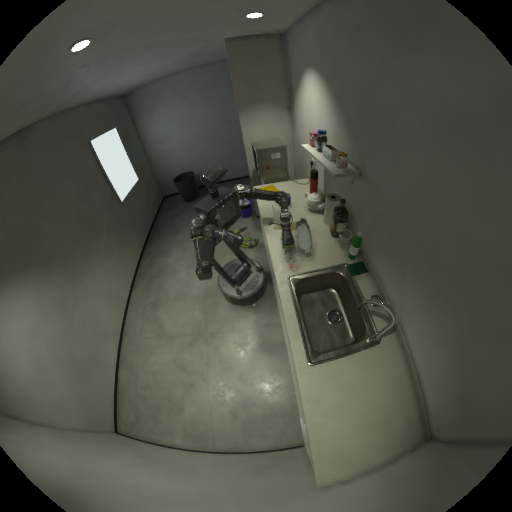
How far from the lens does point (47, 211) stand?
103.1cm

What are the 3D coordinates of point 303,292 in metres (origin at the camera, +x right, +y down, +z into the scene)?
(0.320, 0.246, 1.250)

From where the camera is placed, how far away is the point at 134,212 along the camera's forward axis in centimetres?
274.5

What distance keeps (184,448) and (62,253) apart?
88.81 inches

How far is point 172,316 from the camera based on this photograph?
6.771 feet

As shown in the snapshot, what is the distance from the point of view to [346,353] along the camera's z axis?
0.803 meters

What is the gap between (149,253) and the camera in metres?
2.848

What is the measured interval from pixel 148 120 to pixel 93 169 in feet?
5.670

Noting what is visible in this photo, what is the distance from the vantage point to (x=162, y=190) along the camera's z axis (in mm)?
3875

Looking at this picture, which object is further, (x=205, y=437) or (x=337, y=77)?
(x=205, y=437)

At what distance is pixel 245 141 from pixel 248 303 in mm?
1899

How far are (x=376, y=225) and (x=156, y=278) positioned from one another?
8.723 ft

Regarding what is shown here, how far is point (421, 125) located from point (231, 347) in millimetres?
2138

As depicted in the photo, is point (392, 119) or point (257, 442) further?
point (257, 442)

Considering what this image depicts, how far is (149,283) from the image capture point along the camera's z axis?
2.436 m

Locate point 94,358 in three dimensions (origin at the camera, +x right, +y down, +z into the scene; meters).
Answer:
(-1.739, 1.104, 1.333)

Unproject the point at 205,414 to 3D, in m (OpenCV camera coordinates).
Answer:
(-0.473, 1.484, 1.324)

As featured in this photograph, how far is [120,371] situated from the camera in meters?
1.610

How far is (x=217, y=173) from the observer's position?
1.094m

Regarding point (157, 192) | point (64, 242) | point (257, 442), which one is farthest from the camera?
point (157, 192)

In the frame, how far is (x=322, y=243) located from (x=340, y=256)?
164 mm

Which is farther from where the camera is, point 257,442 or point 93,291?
point 93,291

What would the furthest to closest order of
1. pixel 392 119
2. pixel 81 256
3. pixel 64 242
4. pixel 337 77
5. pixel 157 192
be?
pixel 157 192, pixel 81 256, pixel 64 242, pixel 337 77, pixel 392 119
